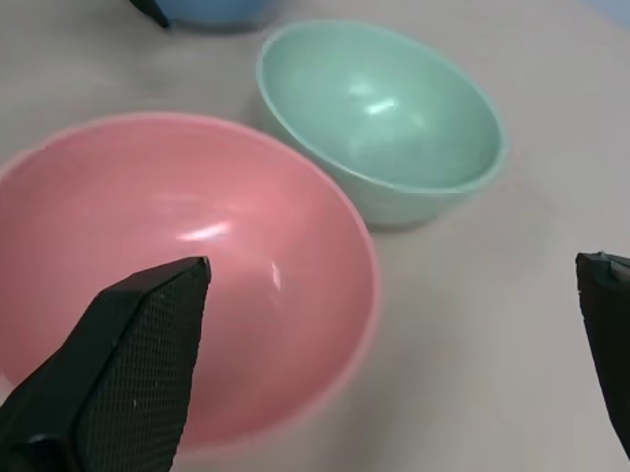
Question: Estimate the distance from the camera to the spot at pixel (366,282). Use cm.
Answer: 20.3 cm.

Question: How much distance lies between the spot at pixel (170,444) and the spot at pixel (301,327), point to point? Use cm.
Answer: 13.7 cm.

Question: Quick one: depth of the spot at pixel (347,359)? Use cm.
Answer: 17.9 cm.

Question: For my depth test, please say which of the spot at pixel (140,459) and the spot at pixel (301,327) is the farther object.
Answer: The spot at pixel (301,327).

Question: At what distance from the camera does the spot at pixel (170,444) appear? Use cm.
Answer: 8.4 cm.

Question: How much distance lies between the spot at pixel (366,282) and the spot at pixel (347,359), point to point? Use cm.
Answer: 3.5 cm.

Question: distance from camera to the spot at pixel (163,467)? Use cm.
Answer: 8.1 cm.

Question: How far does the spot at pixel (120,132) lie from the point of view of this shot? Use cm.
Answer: 21.3 cm.

